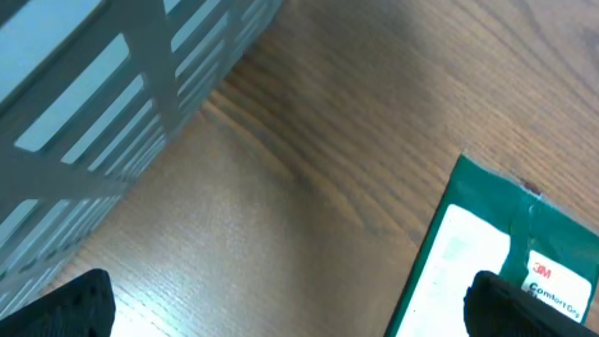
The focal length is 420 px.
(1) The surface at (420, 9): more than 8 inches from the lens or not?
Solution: yep
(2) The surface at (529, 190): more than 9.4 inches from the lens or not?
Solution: yep
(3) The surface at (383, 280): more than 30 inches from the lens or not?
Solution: nope
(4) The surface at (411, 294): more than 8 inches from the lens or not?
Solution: yep
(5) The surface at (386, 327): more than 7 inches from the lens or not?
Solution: yep
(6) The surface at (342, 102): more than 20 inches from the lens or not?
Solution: nope
